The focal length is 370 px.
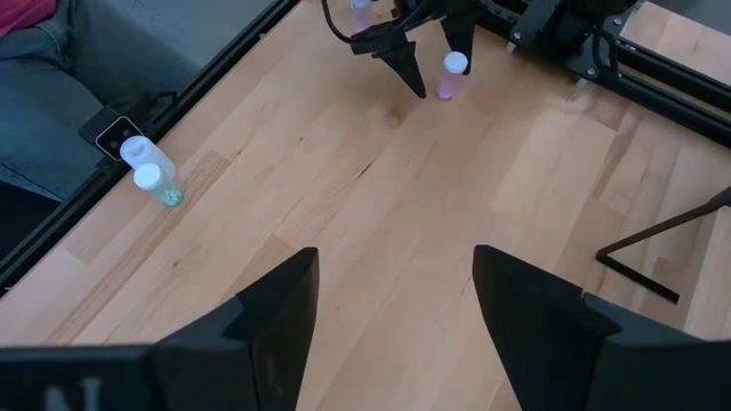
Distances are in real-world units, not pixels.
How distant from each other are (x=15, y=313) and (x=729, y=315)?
2.035 feet

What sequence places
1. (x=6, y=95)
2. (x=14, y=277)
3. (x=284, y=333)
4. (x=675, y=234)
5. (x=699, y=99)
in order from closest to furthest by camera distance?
(x=284, y=333), (x=14, y=277), (x=675, y=234), (x=699, y=99), (x=6, y=95)

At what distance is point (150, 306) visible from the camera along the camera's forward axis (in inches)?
14.91

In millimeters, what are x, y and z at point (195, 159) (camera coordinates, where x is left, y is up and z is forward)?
(207, 52, 443)

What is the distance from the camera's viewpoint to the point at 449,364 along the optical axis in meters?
0.366

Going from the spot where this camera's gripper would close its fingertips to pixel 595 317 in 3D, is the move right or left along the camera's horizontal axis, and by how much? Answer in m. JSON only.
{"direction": "right", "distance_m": 0.030}

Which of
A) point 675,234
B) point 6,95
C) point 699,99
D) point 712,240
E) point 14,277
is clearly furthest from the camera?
point 6,95

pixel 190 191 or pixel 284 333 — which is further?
pixel 190 191

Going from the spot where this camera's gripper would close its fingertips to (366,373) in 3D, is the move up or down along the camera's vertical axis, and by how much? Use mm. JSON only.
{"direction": "down", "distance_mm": 151}

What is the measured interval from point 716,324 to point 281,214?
0.382 metres

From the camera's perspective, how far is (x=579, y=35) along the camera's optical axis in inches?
18.51

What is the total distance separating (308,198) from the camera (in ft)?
1.406

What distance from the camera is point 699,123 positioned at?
46.9cm

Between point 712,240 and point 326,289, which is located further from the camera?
point 326,289

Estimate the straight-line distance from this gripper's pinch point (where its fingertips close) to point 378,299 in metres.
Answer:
0.291

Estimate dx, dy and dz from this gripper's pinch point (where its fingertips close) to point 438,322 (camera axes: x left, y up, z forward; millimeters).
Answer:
(-63, -107, 272)

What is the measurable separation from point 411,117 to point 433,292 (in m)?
0.223

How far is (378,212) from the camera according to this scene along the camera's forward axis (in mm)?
424

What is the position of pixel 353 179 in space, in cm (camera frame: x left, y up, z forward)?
(1.6, 2.6, 43.8)

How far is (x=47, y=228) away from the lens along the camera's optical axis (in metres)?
0.404

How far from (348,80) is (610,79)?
0.351 metres

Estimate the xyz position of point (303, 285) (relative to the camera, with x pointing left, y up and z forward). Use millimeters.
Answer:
(14, -19, 83)

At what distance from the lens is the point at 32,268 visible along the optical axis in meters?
0.391

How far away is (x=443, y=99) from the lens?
485 millimetres

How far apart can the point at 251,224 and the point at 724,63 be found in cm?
68.0

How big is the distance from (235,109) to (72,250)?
9.58 inches

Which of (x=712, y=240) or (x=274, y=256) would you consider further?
(x=274, y=256)
